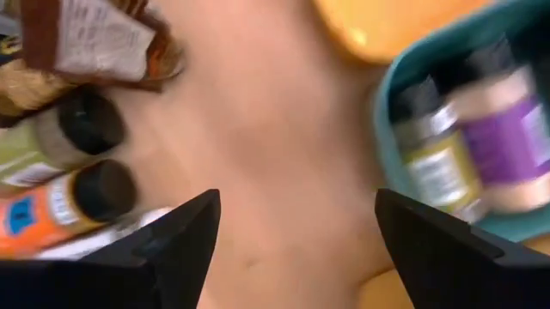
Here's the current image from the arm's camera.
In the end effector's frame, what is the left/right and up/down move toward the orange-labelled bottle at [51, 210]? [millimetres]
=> 169 millimetres to the left and 50 millimetres down.
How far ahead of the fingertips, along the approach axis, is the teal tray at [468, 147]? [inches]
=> Roughly 3.2 inches.
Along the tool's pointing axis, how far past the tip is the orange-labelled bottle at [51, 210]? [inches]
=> Roughly 2.9 inches.
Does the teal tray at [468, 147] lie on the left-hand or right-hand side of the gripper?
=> Right.
